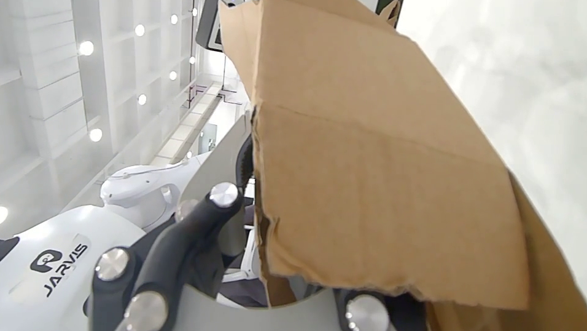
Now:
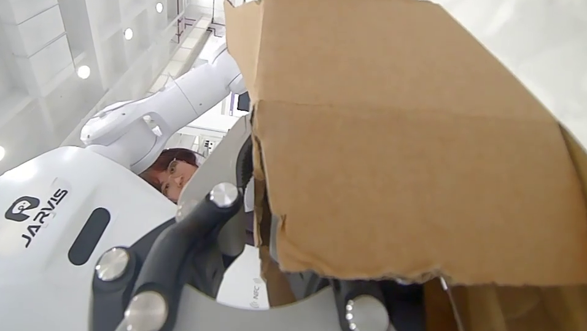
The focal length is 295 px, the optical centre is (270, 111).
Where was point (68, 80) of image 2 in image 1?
[80, 143]
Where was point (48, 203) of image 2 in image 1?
[69, 257]
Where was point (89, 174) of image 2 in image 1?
[107, 231]
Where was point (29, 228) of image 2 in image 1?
[51, 279]
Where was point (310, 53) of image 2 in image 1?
moved
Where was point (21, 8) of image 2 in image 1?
[44, 74]
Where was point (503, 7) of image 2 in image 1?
[470, 82]
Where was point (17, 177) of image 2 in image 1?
[42, 232]
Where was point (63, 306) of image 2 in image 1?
out of view
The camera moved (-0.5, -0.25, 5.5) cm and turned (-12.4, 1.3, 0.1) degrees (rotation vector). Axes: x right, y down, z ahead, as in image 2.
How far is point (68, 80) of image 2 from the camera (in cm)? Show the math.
Same point in image 1: (80, 143)
Lens distortion: small
With the camera's turn undone = (80, 143) rotated by (12.4, -1.3, -0.1) degrees = (70, 79)
Disparity in x = 70 - 68 = 2 px, too small to triangulate
Estimated depth ≈ 452.1 cm
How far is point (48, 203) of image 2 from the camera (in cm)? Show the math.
Same point in image 1: (69, 257)
Lens distortion: too large to triangulate
Estimated depth ≈ 32.6 cm
